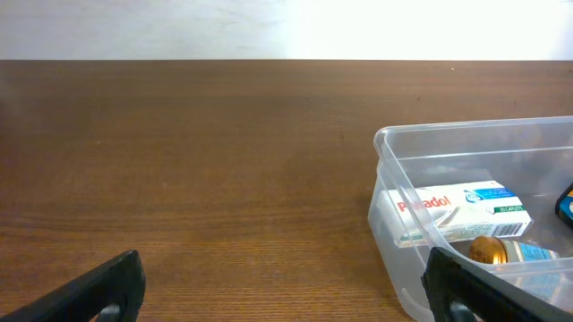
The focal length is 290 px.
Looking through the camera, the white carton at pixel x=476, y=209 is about 10.1 inches away.
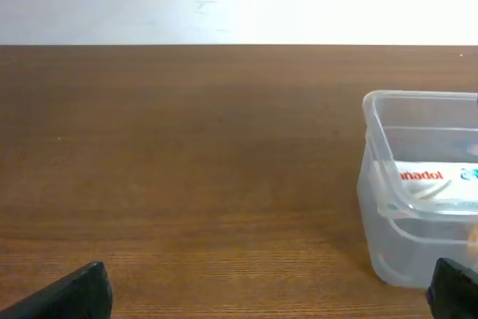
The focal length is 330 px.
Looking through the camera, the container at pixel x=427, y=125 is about 12.0 inches away.
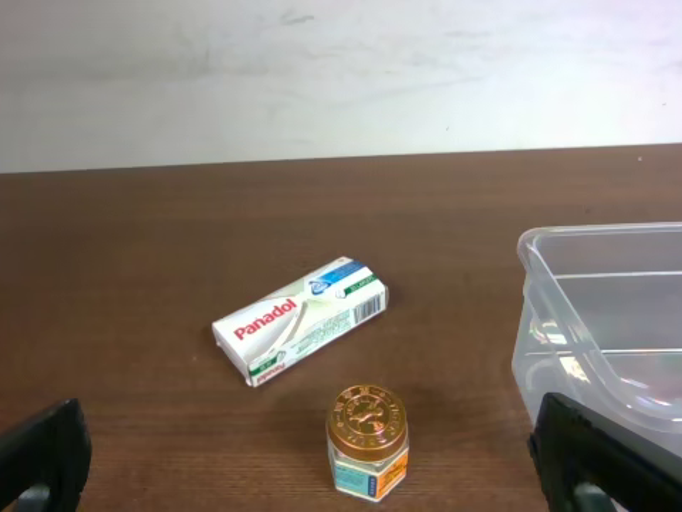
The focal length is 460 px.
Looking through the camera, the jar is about 8.8 inches away.
